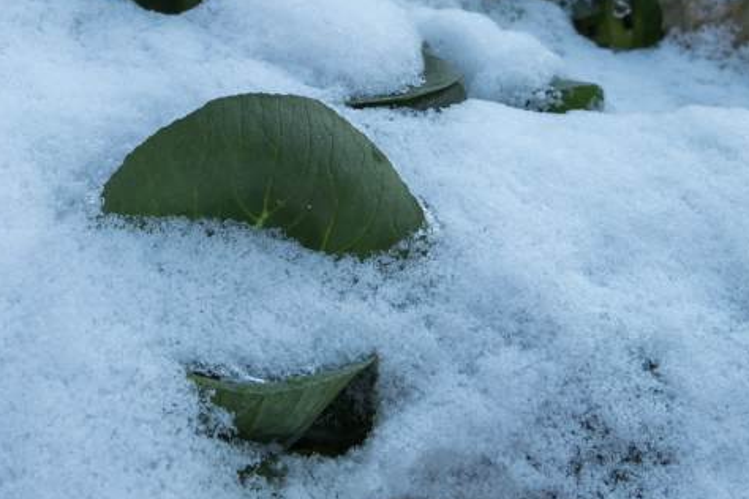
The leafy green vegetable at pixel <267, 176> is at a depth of 51 centimeters.
